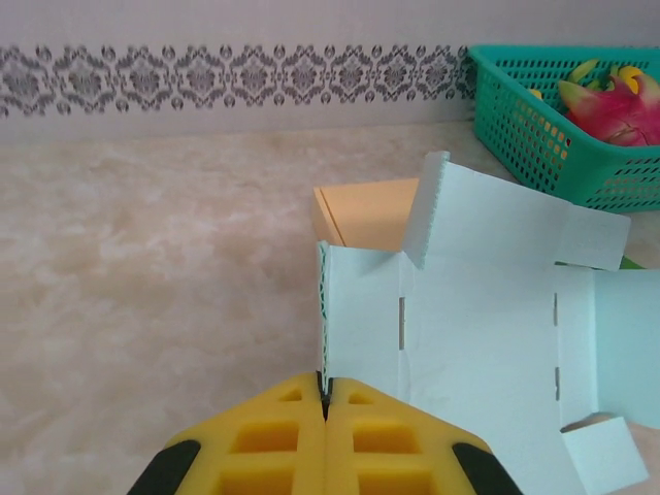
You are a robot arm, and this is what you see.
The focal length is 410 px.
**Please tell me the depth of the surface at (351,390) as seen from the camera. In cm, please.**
Around 8.3 centimeters

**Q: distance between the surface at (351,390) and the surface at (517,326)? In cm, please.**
Around 14.2 centimeters

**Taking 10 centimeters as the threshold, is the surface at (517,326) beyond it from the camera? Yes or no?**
Yes

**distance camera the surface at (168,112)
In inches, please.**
Around 18.6 inches

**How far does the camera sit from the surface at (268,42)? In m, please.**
Around 0.449 meters

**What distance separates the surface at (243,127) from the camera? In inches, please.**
Around 20.1 inches

